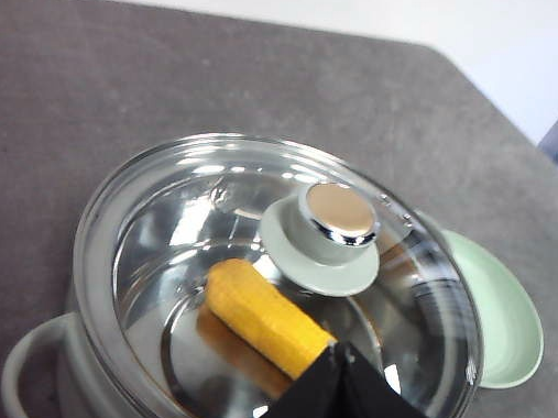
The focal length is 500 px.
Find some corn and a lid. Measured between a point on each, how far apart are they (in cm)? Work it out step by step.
Corn: at (240, 296), depth ≈ 31.9 cm
Lid: at (182, 208), depth ≈ 33.1 cm
Difference in the image plane ≈ 7.1 cm
Depth difference = 33.1 - 31.9 = 1.2 cm
Straight-line distance = sqrt(difference in the image plane^2 + depth difference^2) = sqrt(7.1^2 + 1.2^2) = 7.2 cm
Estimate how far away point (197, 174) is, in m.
0.331
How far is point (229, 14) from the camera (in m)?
0.788
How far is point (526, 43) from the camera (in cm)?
116.5
